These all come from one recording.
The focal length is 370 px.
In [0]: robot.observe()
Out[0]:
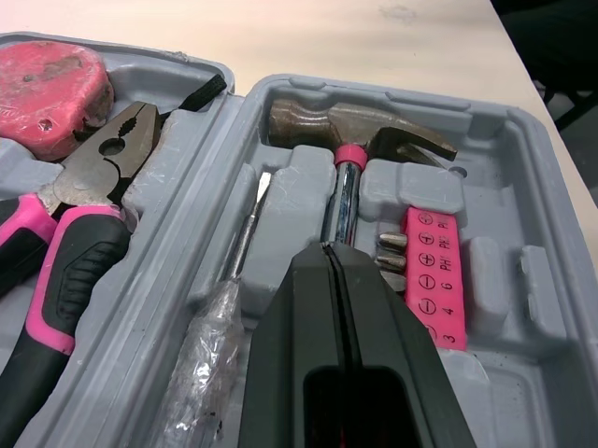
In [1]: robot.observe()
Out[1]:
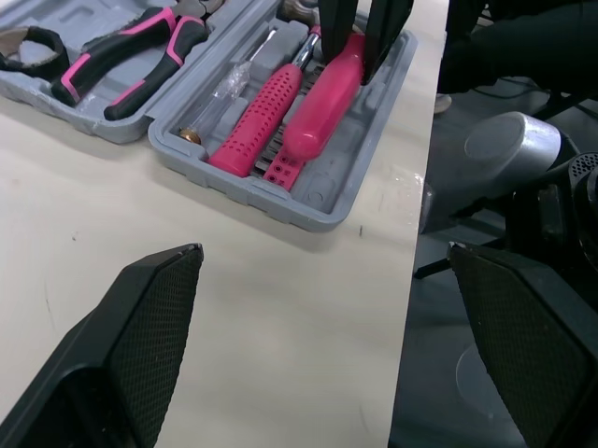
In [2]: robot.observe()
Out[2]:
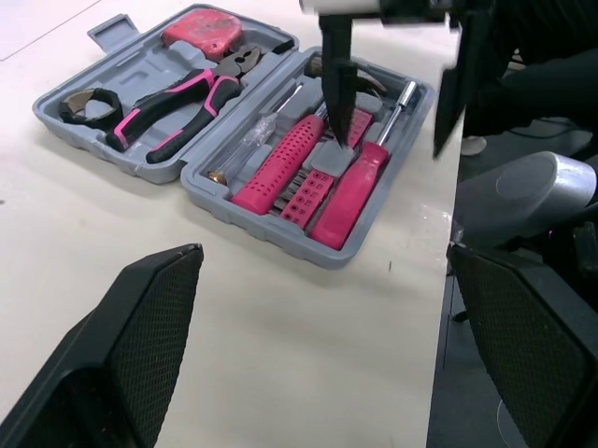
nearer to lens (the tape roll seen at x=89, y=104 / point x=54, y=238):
point x=54, y=238
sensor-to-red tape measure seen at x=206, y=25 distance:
33.1 cm
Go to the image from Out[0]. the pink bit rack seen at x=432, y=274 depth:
10.9 cm
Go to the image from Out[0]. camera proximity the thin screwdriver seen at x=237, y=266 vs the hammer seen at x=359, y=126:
the thin screwdriver
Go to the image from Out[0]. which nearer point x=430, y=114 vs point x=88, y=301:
point x=88, y=301
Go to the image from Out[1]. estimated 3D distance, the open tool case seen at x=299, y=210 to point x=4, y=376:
14.7 cm
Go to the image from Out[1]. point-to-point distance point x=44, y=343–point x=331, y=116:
17.2 cm
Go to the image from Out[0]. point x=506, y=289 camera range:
11.0 cm
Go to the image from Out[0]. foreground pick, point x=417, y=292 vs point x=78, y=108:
point x=417, y=292
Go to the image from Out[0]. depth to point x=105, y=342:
9.4 cm
